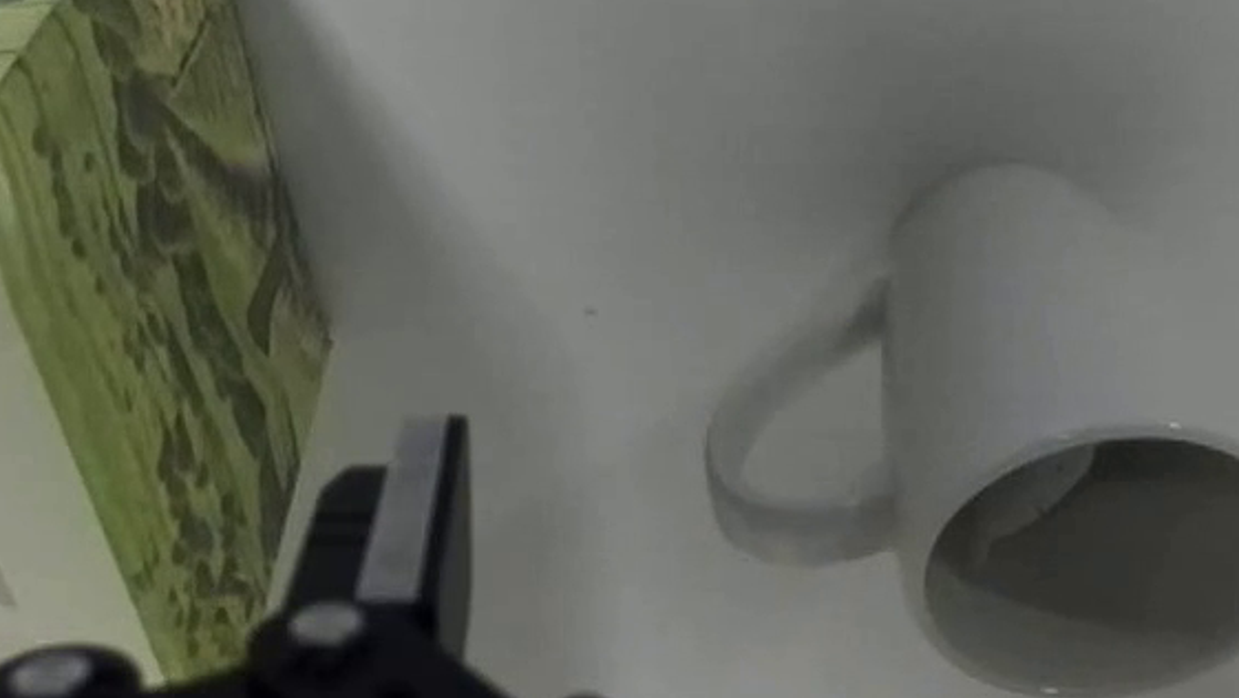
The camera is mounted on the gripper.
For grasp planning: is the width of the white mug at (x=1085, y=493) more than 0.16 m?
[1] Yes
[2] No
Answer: [2] No
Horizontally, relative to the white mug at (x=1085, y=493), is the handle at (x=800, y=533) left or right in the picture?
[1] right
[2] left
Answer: [2] left
